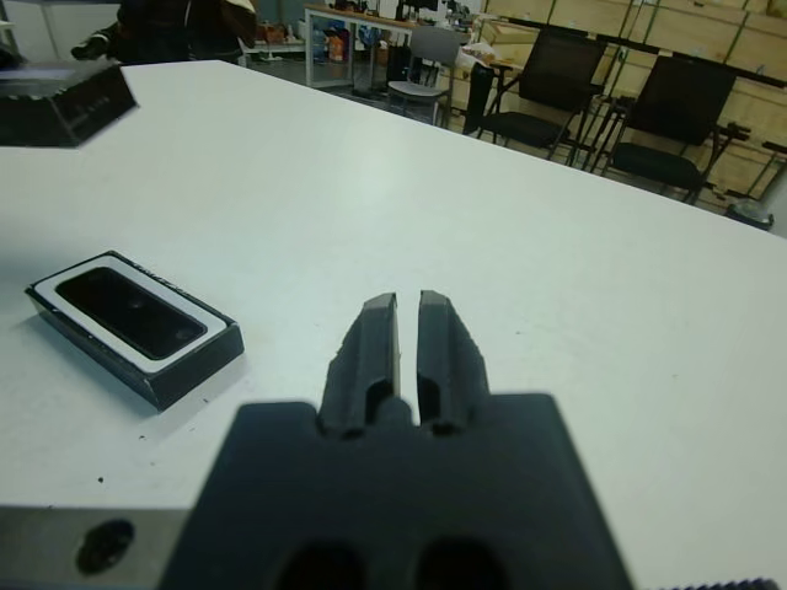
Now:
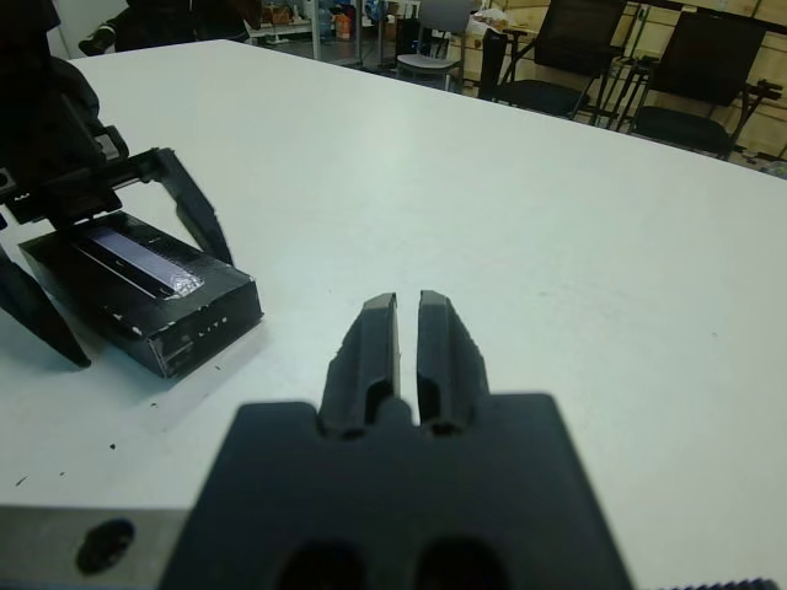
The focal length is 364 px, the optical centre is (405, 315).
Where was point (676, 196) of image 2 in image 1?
[644, 238]
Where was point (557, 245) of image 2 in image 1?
[533, 283]
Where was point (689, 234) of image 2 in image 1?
[654, 276]
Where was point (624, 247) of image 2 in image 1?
[594, 288]
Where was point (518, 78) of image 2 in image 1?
[503, 109]
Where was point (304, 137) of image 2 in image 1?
[296, 165]
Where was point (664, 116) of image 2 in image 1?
[639, 152]
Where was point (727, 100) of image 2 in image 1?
[699, 139]
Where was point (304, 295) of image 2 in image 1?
[292, 327]
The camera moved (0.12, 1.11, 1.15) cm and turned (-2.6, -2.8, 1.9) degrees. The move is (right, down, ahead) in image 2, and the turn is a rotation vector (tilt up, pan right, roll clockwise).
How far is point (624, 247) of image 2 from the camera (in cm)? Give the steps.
Match in image 1: (594, 288)
Lens distortion: small
Corrected for the turn = (594, 288) rotated by (2.6, 2.8, -1.9) degrees = (617, 264)
Shift in y = 264 - 247 = 17 px
Pixels from centre = 264 - 315 = -51 px
Depth = (focal length · move down - pixels from centre · move ahead) / shift = (364 · 1.11 - (-51) · 1.15) / 17 = (404.04 - (-58.65)) / 17 = 462.69 / 17 = 27.2 cm
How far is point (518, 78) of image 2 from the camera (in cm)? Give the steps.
Match in image 1: (503, 109)
Lens distortion: small
Corrected for the turn = (503, 109) rotated by (2.6, 2.8, -1.9) degrees = (518, 80)
Shift in y = 80 - 78 = 2 px, too small to triangulate
Estimated depth ≈ 219.1 cm
